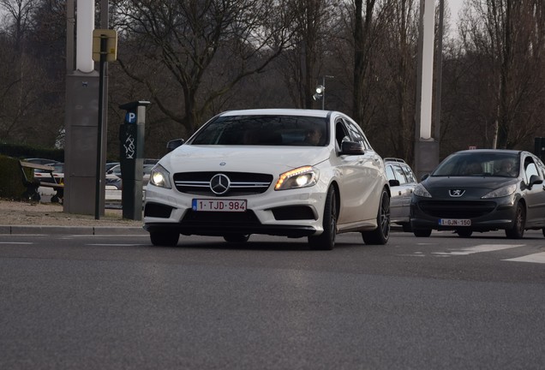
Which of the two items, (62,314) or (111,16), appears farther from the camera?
(111,16)

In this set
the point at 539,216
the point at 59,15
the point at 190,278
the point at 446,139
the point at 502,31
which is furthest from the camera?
the point at 446,139

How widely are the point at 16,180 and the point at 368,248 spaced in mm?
16071

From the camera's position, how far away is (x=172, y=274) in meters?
10.2

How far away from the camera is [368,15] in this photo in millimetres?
46375

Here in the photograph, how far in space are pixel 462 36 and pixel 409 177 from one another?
38354mm

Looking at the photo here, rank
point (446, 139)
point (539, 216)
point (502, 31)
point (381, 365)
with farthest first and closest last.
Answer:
point (446, 139) > point (502, 31) > point (539, 216) > point (381, 365)

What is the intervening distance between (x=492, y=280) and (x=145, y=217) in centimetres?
449

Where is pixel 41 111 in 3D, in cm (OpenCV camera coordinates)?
(-1391, -441, 7581)

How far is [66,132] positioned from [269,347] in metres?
18.7

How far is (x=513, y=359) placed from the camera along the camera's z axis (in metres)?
6.45

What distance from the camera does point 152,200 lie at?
44.5 feet

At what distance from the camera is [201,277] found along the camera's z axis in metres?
10.1

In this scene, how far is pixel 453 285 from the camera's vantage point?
1015cm

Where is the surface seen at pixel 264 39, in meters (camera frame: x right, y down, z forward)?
(-0.27, -4.82, 41.78)

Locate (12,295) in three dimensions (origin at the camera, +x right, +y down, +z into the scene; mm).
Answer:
(-1776, 752, 8594)

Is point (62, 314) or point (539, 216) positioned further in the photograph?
point (539, 216)

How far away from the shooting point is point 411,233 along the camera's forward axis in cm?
2609

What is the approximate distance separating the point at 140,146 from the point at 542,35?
38.8m

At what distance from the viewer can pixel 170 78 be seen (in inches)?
2357

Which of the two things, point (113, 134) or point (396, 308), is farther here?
point (113, 134)

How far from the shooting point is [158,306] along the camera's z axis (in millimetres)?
8141

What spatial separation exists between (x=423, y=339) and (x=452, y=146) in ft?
239
